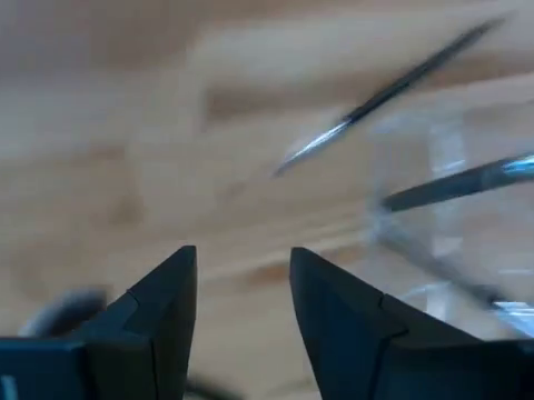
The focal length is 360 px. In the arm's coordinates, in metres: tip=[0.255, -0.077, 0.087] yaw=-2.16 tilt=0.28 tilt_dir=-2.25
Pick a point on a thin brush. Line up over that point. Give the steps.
Thin brush: at (392, 95)
Spot straight below the gripper: (188, 178)
Gap right in the picture ~ 0.114 m
Gap up in the picture ~ 0.041 m
Picture right, in the arm's axes = (cos(yaw), sin(yaw)) = (cos(-2.16), sin(-2.16)) = (-0.556, -0.831)
Picture up, in the arm's axes = (-sin(yaw), cos(yaw)) = (0.831, -0.556)
Move = gap right * picture right + gap up * picture up = 0.114 * (-0.556, -0.831) + 0.041 * (0.831, -0.556) = (-0.029, -0.118) m
New position = tip + move = (0.255, -0.077) + (-0.029, -0.118) = (0.226, -0.195) m
Distance to move = sqrt((-0.029)**2 + (-0.118)**2) = 0.122 m
Lined up before moving (within 0.02 m)? 0.122 >= 0.02, so no
